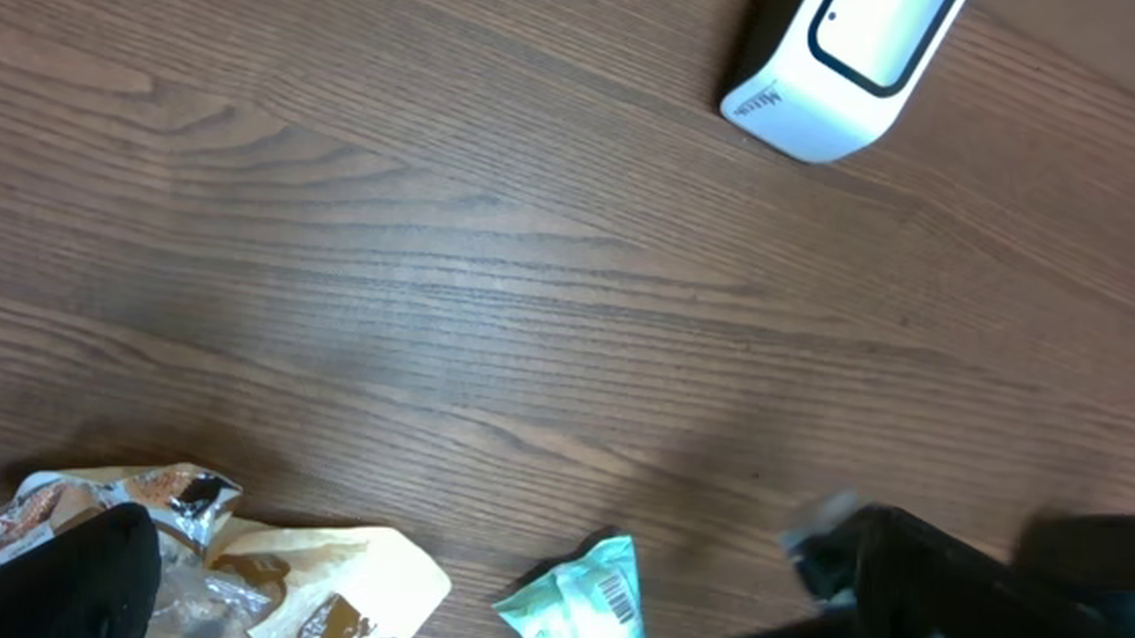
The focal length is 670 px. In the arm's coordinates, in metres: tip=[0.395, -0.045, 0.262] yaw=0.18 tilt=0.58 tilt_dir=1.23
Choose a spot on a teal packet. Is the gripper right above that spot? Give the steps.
Teal packet: at (571, 612)
Going straight down, the gripper lands at: (341, 387)
Offset right in the picture ≈ 0.126 m
Offset up in the picture ≈ -0.125 m
Picture right, in the arm's axes = (cos(yaw), sin(yaw)) = (cos(0.18), sin(0.18)) = (0.984, 0.179)
Picture up, in the arm's axes = (-sin(yaw), cos(yaw)) = (-0.179, 0.984)
Move = offset right × picture right + offset up × picture up = 0.126 × (0.984, 0.179) + (-0.125) × (-0.179, 0.984) = (0.146, -0.100) m
Goal = tip + move = (0.395, -0.045) + (0.146, -0.100) = (0.541, -0.145) m
Distance to move = √(0.146² + (-0.100)²) = 0.177 m
Lined up (within 0.02 m)? 0.177 ≥ 0.02, so no
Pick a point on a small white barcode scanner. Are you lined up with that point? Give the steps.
Small white barcode scanner: at (861, 1)
Going straight down, the gripper lands at: (341, 387)
Offset right in the picture ≈ 0.268 m
Offset up in the picture ≈ 0.216 m
Picture right, in the arm's axes = (cos(yaw), sin(yaw)) = (cos(0.18), sin(0.18)) = (0.984, 0.179)
Picture up, in the arm's axes = (-sin(yaw), cos(yaw)) = (-0.179, 0.984)
Move = offset right × picture right + offset up × picture up = 0.268 × (0.984, 0.179) + 0.216 × (-0.179, 0.984) = (0.225, 0.261) m
Goal = tip + move = (0.395, -0.045) + (0.225, 0.261) = (0.620, 0.216) m
Distance to move = √(0.225² + 0.261²) = 0.345 m
Lined up (within 0.02 m)? 0.345 ≥ 0.02, so no
